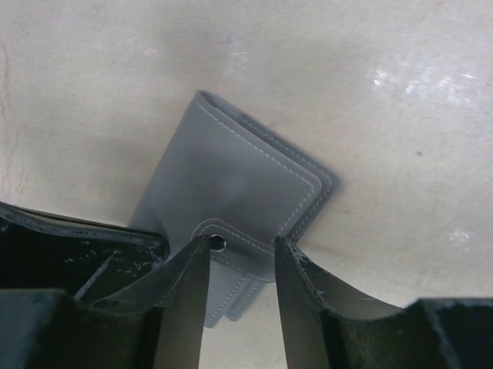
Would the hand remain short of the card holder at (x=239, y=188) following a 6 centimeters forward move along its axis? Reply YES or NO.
NO
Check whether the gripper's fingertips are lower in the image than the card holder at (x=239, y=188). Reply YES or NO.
YES
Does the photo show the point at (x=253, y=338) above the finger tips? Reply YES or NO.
NO
